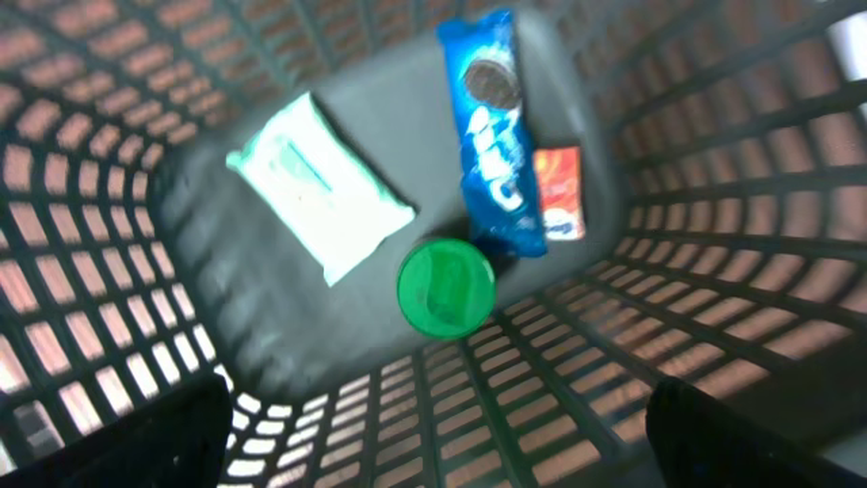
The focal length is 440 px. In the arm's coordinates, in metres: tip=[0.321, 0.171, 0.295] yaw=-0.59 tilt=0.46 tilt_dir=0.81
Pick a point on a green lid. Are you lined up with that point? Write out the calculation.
Green lid: at (447, 290)
Going straight down, the gripper lands at: (409, 294)
Offset right in the picture ~ 0.026 m
Offset up in the picture ~ 0.003 m
Picture right, in the arm's axes = (cos(yaw), sin(yaw)) = (cos(-0.59), sin(-0.59)) = (0.831, -0.556)
Picture up, in the arm's axes = (-sin(yaw), cos(yaw)) = (0.556, 0.831)
Move = offset right * picture right + offset up * picture up = 0.026 * (0.831, -0.556) + 0.003 * (0.556, 0.831) = (0.023, -0.012) m
Goal = tip + move = (0.321, 0.171) + (0.023, -0.012) = (0.344, 0.159) m
Distance to move = sqrt(0.023**2 + (-0.012)**2) = 0.026 m
Lined up (within 0.02 m)? 0.026 >= 0.02, so no
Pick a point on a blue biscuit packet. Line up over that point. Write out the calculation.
Blue biscuit packet: at (497, 183)
Going straight down, the gripper lands at: (409, 294)
Offset right in the picture ~ 0.069 m
Offset up in the picture ~ 0.080 m
Picture right, in the arm's axes = (cos(yaw), sin(yaw)) = (cos(-0.59), sin(-0.59)) = (0.831, -0.556)
Picture up, in the arm's axes = (-sin(yaw), cos(yaw)) = (0.556, 0.831)
Move = offset right * picture right + offset up * picture up = 0.069 * (0.831, -0.556) + 0.080 * (0.556, 0.831) = (0.102, 0.028) m
Goal = tip + move = (0.321, 0.171) + (0.102, 0.028) = (0.423, 0.199) m
Distance to move = sqrt(0.102**2 + 0.028**2) = 0.106 m
Lined up already (within 0.02 m)? 0.106 >= 0.02, so no
